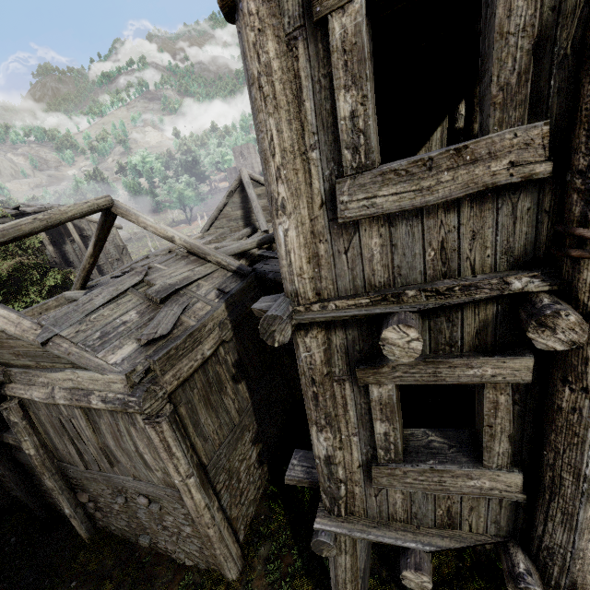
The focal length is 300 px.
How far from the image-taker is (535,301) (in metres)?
2.02

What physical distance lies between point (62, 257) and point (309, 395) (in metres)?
31.5

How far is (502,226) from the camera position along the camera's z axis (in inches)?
81.9

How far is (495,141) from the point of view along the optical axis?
6.05ft

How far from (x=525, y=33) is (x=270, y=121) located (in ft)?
5.14

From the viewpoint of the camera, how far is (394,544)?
3.21m

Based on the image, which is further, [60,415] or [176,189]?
[176,189]

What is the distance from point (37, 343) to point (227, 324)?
147 inches

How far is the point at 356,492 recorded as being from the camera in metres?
3.44

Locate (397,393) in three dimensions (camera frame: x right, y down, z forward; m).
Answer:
(1.04, 1.00, 3.00)

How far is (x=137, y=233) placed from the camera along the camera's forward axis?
67.1m

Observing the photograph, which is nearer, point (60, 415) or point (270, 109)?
point (270, 109)

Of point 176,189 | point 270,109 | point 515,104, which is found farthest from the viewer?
point 176,189

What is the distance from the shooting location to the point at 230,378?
767 centimetres

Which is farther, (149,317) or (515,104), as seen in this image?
(149,317)

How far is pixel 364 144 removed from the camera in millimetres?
2100

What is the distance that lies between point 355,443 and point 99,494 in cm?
830

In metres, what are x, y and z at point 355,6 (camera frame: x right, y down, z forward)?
(0.37, -1.77, 1.81)

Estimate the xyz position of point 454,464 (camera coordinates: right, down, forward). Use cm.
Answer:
(155, 165, 288)

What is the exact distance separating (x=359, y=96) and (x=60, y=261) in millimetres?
29660

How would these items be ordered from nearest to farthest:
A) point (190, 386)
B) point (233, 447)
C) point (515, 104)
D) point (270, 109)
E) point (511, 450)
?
point (515, 104), point (270, 109), point (511, 450), point (190, 386), point (233, 447)

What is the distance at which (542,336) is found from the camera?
1968 mm

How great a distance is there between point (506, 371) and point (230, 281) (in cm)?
736
